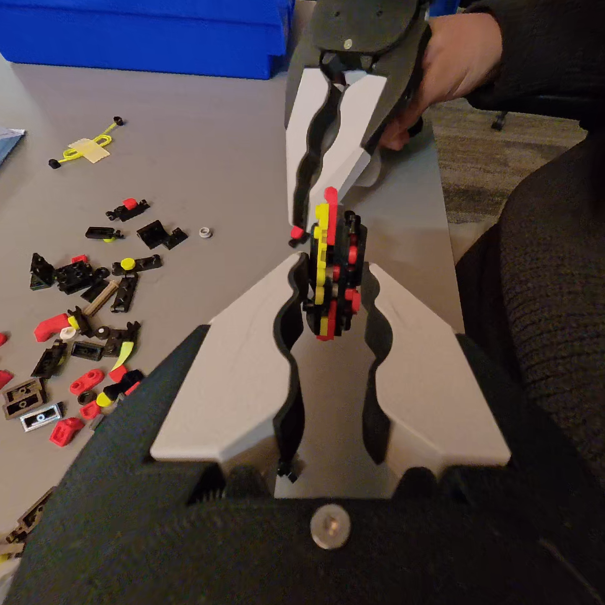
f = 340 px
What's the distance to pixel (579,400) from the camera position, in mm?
141
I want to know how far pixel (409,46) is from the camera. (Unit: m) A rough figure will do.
0.18
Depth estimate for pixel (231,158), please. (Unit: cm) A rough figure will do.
29
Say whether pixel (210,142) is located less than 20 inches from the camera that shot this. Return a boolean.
True
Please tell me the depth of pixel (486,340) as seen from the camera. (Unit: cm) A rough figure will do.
20
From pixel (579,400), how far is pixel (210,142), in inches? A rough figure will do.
13
